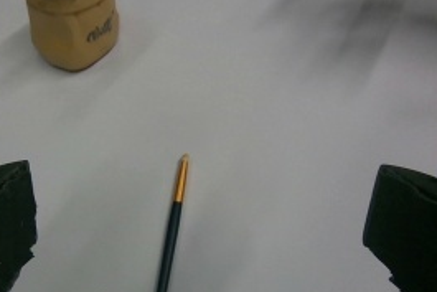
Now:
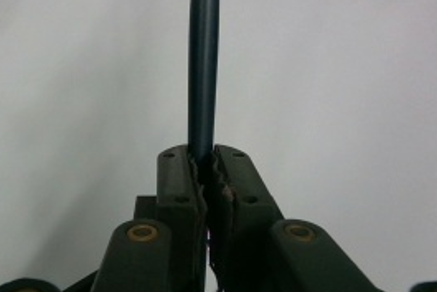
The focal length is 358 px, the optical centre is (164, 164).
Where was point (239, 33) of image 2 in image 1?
[243, 118]
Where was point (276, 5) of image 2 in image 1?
[266, 101]
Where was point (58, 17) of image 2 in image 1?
[120, 108]
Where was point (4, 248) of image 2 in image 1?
[79, 255]
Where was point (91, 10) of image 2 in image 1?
[142, 104]
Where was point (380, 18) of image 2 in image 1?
[338, 109]
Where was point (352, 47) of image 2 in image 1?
[321, 126]
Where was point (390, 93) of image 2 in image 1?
[352, 155]
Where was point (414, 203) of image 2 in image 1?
hidden
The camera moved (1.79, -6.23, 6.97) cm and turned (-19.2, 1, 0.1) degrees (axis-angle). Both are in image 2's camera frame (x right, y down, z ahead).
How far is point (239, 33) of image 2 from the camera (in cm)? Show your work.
Match in image 1: (243, 118)
Lens distortion: small
Without the rotation = (243, 118) rotated by (19.2, -1, -0.1) degrees = (244, -14)
Parallax in y = -14 - 33 = -47 px
Pixels from centre = -14 - 164 = -178 px
Depth = (focal length · move down - pixels from centre · move ahead) / parallax = (358 · (-6.23) - (-178) · 6.97) / (-47) = (-2230.34 - (-1240.66)) / (-47) = -989.68 / (-47) = 21.1 cm
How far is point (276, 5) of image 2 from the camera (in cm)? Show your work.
Match in image 1: (266, 101)
Lens distortion: small
Without the rotation = (266, 101) rotated by (19.2, -1, -0.1) degrees = (272, -35)
Parallax in y = -35 - 5 = -40 px
Pixels from centre = -35 - 164 = -199 px
Depth = (focal length · move down - pixels from centre · move ahead) / parallax = (358 · (-6.23) - (-199) · 6.97) / (-40) = (-2230.34 - (-1387.03)) / (-40) = -843.31 / (-40) = 21.1 cm
